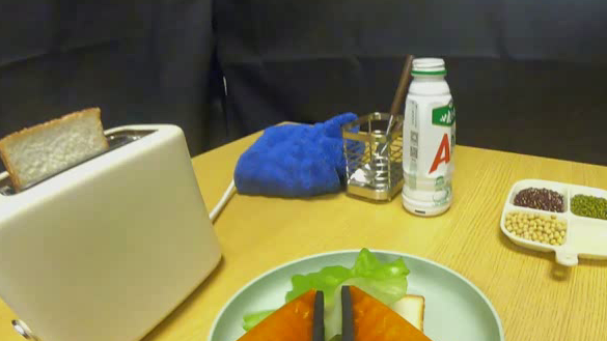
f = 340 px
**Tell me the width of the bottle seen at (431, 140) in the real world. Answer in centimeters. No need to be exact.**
Approx. 6 cm.

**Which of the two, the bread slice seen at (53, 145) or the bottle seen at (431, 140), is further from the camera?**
The bottle.

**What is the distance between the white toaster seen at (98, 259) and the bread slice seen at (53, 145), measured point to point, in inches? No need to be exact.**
Approx. 4 in.

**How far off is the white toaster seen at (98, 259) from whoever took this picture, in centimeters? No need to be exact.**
Approx. 18 cm.

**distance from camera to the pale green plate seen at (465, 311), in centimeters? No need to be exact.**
Approx. 22 cm.

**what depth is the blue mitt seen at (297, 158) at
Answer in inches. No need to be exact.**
Approx. 18 in.

